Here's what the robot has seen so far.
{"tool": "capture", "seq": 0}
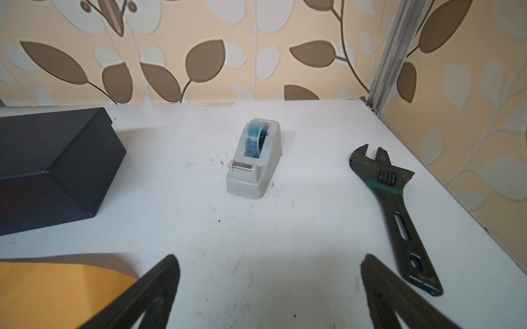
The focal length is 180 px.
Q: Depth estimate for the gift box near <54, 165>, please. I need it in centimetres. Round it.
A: Roughly 18 centimetres.
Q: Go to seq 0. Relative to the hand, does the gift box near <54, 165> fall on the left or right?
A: I'm going with left.
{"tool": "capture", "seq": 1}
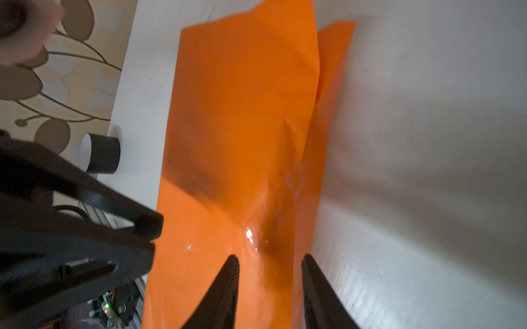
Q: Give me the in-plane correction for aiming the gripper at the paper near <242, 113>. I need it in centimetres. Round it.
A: 2 centimetres left and 6 centimetres up in the gripper's own frame.
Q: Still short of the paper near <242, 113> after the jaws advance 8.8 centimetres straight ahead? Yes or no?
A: No
